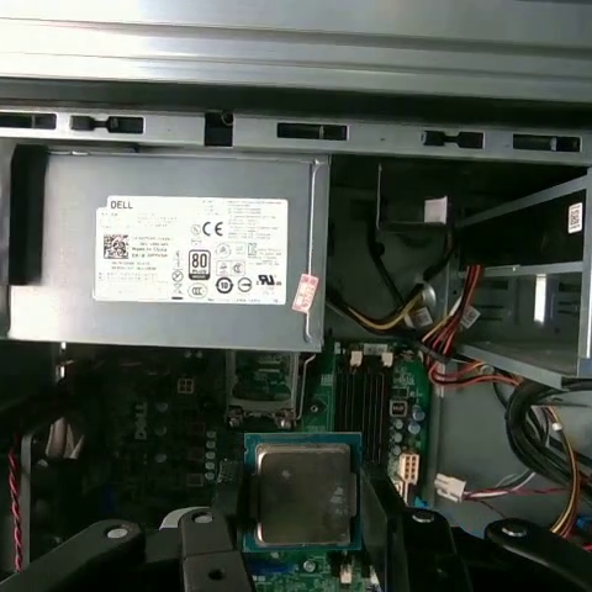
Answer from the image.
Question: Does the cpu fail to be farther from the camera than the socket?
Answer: Yes.

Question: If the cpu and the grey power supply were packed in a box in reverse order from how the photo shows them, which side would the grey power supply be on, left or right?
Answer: Right.

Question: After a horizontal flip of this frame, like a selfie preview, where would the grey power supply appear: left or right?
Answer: Right.

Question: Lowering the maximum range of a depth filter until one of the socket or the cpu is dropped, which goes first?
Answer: The socket.

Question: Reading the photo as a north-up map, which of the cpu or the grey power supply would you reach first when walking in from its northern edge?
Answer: The grey power supply.

